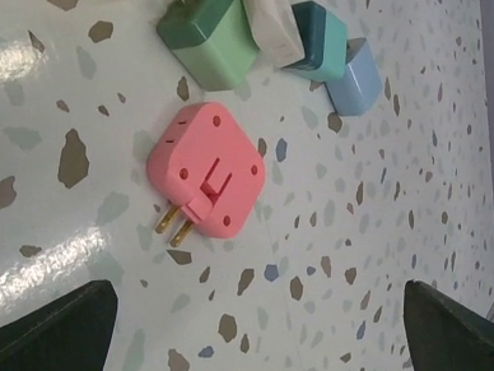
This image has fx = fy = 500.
Query: Tell me the distance between the camera and the pink adapter @ 206,170. I need it in inches. A rough figure will do.
Result: ~10 inches
Query: Which is at a greater distance from the camera, the teal adapter @ 317,40 or the green adapter @ 208,40?
Result: The teal adapter
Query: distance camera the light blue adapter @ 354,78
I need it in inches. A rough figure will do.
Result: ~14 inches
